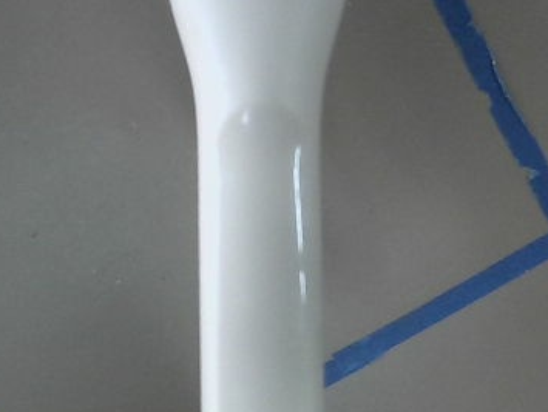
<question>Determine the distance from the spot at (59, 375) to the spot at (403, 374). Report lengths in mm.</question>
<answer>139 mm.</answer>
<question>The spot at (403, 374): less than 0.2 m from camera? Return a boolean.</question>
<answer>False</answer>
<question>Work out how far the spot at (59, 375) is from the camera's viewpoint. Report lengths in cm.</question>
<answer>27.8 cm.</answer>
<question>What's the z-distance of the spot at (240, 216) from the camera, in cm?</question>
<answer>13.9 cm.</answer>
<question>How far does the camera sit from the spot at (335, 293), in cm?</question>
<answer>28.3 cm.</answer>
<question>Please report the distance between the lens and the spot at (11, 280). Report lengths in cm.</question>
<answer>26.9 cm.</answer>
